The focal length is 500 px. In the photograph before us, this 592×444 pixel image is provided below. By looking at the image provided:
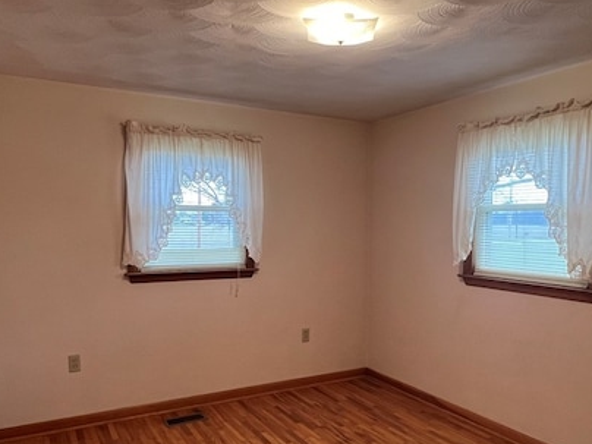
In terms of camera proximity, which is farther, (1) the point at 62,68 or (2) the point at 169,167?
(2) the point at 169,167

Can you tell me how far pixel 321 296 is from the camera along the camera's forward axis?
14.1 feet

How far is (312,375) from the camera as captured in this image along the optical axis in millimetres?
4235

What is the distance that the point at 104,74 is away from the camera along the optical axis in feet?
10.2

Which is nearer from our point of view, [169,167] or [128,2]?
[128,2]

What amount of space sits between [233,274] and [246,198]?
1.97ft

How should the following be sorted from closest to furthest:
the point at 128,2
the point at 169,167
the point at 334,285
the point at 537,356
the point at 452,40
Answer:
1. the point at 128,2
2. the point at 452,40
3. the point at 537,356
4. the point at 169,167
5. the point at 334,285

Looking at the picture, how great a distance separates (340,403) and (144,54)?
2.78 metres

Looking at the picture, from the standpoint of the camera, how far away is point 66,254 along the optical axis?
3333 millimetres

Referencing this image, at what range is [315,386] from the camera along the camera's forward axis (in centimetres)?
419

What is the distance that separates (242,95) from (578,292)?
2.51 metres

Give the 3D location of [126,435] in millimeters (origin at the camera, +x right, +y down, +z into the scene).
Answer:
(-1100, 1398, 3199)

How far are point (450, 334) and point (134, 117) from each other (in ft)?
9.02

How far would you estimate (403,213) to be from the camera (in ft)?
13.4

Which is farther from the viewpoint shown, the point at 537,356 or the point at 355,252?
the point at 355,252

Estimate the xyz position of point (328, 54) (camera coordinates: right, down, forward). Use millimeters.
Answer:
(179, -885, 2707)

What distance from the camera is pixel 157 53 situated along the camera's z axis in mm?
2707

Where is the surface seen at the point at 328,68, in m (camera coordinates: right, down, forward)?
(0.19, -0.89, 2.94)

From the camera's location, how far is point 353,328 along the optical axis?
4461 mm

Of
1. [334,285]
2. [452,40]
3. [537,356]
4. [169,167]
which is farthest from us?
[334,285]

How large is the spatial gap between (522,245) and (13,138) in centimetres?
327

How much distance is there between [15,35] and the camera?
249cm

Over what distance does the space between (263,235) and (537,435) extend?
2372 mm
